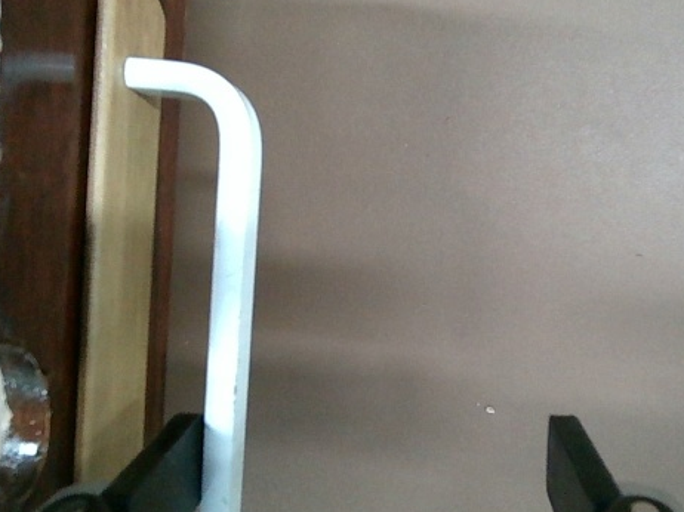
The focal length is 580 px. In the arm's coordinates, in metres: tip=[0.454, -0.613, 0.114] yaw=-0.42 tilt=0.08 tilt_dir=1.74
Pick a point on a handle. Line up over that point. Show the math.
Handle: at (154, 77)
Going straight down, the gripper lands at: (406, 347)
Offset right in the image ≈ -0.049 m
Offset up in the image ≈ 0.100 m
Image right, in the arm's axes = (cos(yaw), sin(yaw)) = (cos(-0.42), sin(-0.42)) = (0.913, -0.408)
Image up, in the arm's axes = (-sin(yaw), cos(yaw)) = (0.408, 0.913)
Move = offset right · image right + offset up · image up = -0.049 · (0.913, -0.408) + 0.100 · (0.408, 0.913) = (-0.004, 0.111) m
Goal = tip + move = (0.454, -0.613) + (-0.004, 0.111) = (0.450, -0.502) m
Distance to move = √((-0.004)² + 0.111²) = 0.111 m
Lined up to begin with (within 0.02 m)? 0.111 ≥ 0.02, so no
